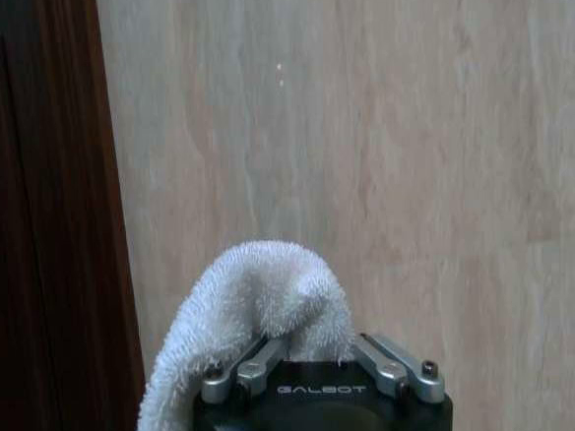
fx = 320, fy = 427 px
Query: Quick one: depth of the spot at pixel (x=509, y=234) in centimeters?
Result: 32.4
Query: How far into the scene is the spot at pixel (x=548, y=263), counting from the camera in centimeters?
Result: 32.4
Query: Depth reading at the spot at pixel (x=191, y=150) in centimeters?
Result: 33.3
